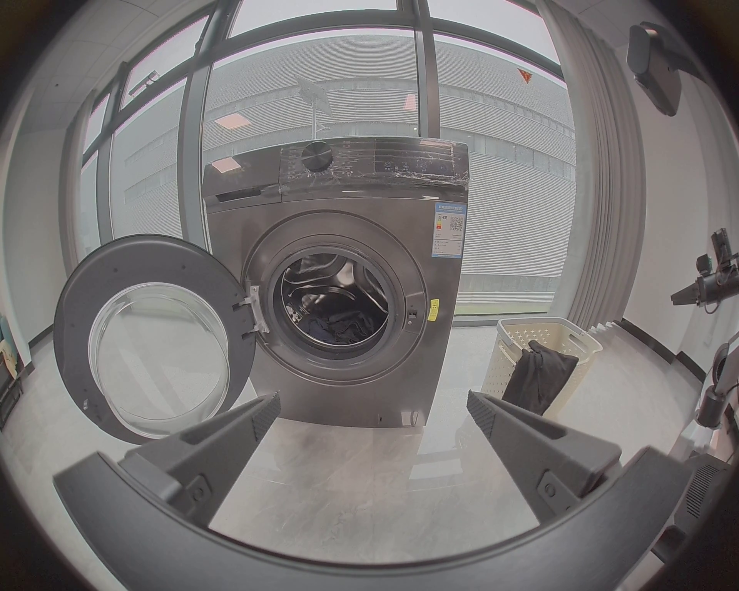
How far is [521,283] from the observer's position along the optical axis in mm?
1231

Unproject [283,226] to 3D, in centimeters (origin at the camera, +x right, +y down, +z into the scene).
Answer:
(-17.9, -14.4, 38.8)

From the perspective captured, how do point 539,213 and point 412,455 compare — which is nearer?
point 412,455

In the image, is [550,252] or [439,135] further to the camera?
[550,252]

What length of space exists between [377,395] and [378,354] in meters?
0.153

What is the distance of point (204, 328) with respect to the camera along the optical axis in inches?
12.43

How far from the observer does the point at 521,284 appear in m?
1.233

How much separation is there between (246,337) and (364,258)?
13.28 inches

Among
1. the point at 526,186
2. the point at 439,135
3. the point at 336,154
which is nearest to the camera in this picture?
the point at 336,154

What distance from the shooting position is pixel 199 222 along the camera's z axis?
104.0 cm

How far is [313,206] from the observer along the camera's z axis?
0.367 meters

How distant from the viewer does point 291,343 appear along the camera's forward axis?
19.81 inches

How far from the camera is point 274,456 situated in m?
0.502

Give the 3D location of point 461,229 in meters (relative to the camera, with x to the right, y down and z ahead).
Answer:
(0.188, -0.134, 0.374)

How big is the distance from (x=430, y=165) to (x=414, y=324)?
34.1 cm

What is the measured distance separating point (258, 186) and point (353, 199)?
19.9 centimetres

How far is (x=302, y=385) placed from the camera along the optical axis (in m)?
0.550

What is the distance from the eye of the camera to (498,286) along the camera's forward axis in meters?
1.243

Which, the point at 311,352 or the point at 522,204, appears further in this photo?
the point at 522,204

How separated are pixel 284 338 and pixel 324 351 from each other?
4.84 inches

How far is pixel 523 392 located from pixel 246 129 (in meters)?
1.783

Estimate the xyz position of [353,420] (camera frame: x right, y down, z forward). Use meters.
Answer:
(-0.050, 0.424, 0.605)

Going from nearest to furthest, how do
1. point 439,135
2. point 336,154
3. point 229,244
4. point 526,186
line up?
point 336,154 → point 229,244 → point 439,135 → point 526,186
